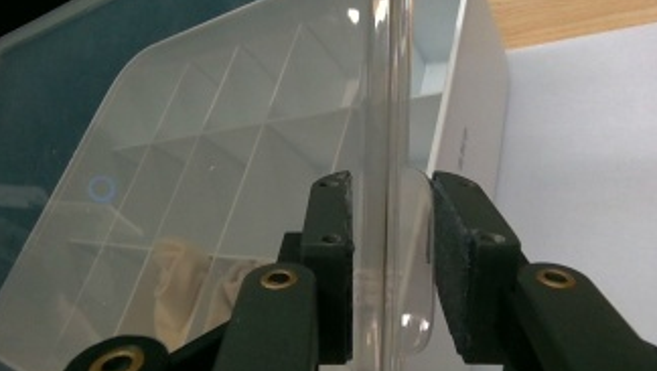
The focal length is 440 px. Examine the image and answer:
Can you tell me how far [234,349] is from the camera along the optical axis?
56 mm

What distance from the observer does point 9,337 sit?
0.902 feet

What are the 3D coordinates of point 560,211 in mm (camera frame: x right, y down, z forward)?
(102, 12, 186)

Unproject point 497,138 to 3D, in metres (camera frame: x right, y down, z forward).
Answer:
(0.082, -0.023, 0.209)

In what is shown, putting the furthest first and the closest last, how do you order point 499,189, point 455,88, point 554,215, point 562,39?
1. point 562,39
2. point 499,189
3. point 554,215
4. point 455,88

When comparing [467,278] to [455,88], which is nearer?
[467,278]

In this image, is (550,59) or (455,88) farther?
(550,59)

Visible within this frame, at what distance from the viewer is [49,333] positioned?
0.902 feet

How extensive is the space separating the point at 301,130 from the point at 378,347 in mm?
140

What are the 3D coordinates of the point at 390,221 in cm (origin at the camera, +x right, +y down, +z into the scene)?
(1.3, 0.7, 9.0)

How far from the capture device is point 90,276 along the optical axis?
11.00 inches

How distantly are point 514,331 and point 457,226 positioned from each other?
0.02 meters

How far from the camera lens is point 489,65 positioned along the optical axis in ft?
0.65

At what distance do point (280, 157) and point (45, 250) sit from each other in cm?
17.5

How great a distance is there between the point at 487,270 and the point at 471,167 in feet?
0.36

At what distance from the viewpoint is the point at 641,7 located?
0.753 feet

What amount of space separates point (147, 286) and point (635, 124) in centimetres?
25.3

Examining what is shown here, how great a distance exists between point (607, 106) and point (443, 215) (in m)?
0.16

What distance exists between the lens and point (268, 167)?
0.22m

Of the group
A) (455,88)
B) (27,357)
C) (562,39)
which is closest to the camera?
(455,88)

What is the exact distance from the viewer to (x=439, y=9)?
0.779 ft

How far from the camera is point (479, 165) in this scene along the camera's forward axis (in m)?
0.18
